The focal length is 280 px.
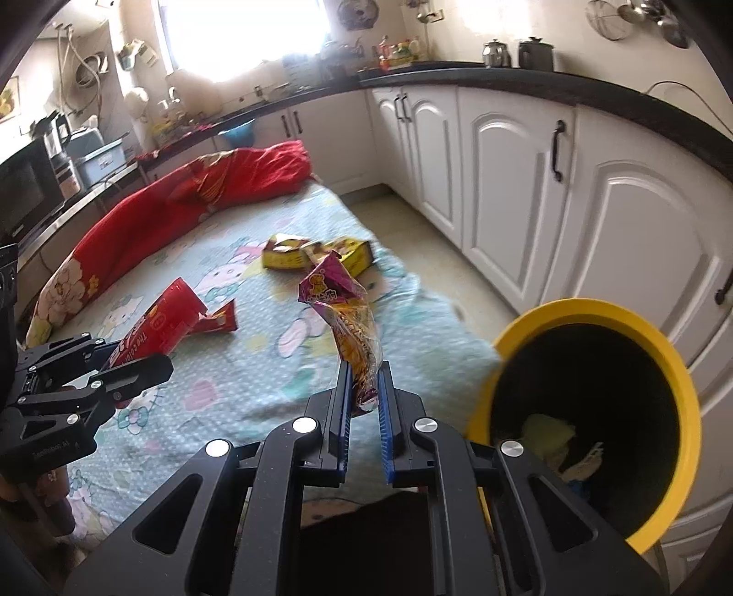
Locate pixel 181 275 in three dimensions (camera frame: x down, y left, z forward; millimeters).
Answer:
(-36, 253, 329)

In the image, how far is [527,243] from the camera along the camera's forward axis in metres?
0.604

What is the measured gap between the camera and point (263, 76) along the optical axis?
4.327 ft

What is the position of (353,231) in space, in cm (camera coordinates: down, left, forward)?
(-7.8, 1.2, 30.8)

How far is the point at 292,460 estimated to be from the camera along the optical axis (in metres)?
0.064

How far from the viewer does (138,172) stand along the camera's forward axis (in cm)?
99.1

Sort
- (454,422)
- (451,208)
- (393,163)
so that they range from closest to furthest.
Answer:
1. (454,422)
2. (451,208)
3. (393,163)

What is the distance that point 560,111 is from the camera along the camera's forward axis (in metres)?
0.327

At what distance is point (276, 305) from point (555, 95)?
0.566 m

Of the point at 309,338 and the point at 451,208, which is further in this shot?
the point at 451,208

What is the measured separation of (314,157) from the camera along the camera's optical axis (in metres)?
1.350

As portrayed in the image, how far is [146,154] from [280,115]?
74.3cm

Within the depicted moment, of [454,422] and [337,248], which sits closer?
[454,422]

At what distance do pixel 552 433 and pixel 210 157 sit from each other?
29.44 inches

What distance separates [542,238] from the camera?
0.539m

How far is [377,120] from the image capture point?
1226 mm

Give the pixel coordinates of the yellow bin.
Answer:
[682, 380]

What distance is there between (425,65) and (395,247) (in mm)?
808
